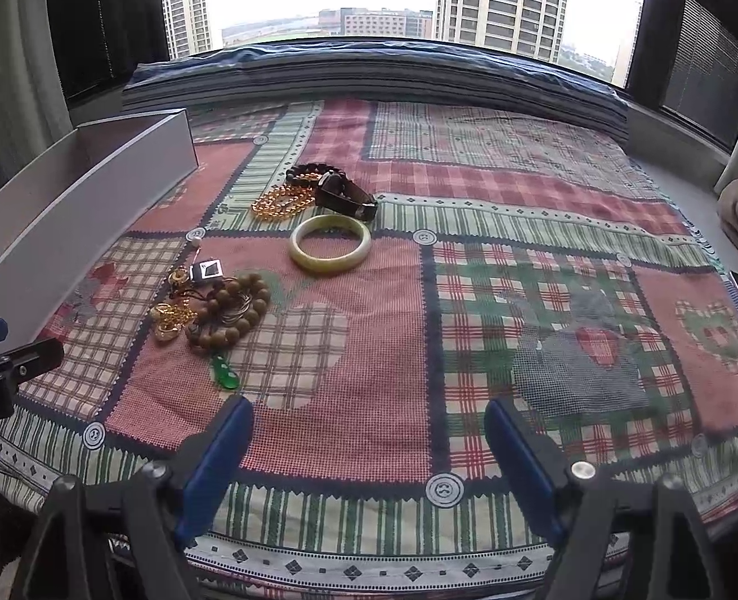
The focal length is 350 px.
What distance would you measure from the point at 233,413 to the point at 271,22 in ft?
2.997

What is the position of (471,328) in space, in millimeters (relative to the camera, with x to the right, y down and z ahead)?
(80, 22, 262)

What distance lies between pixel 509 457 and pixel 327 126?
56.2cm

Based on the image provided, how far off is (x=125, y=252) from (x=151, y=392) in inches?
7.90

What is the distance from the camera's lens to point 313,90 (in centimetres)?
60.5

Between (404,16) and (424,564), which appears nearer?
(424,564)

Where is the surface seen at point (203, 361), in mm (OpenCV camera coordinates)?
(-128, 48, 243)

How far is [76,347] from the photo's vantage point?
9.44 inches

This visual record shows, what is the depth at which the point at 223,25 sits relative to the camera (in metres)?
0.618

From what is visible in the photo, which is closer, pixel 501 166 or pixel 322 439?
pixel 322 439

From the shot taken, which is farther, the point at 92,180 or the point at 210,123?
the point at 210,123

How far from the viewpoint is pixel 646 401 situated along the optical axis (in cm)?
21.1

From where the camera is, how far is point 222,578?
13.7cm

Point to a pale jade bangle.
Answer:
(330,243)

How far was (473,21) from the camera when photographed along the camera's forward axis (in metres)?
0.593

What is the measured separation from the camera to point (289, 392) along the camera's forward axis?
22.7 centimetres

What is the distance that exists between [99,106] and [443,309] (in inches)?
38.90

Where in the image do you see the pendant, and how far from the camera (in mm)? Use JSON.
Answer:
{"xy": [226, 372], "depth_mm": 236}

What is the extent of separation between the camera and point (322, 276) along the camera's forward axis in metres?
0.302

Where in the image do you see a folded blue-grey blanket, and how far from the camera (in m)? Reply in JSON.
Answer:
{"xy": [372, 76], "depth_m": 0.585}
